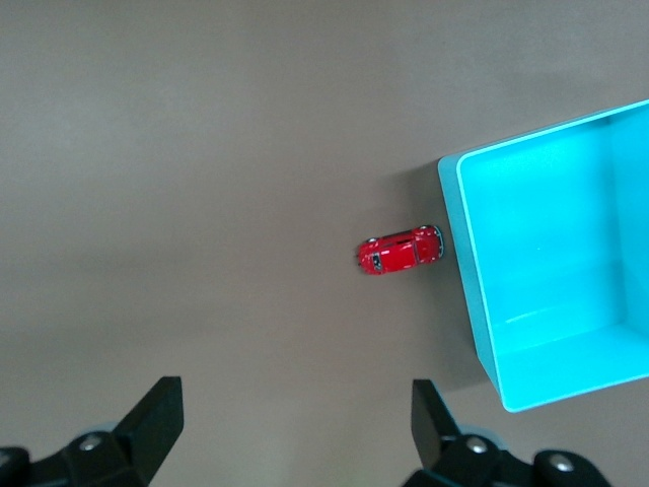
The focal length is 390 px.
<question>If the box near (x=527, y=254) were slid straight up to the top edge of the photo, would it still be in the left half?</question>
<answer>no</answer>
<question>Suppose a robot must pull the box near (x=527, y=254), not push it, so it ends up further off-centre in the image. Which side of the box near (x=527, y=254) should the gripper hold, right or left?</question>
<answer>right</answer>
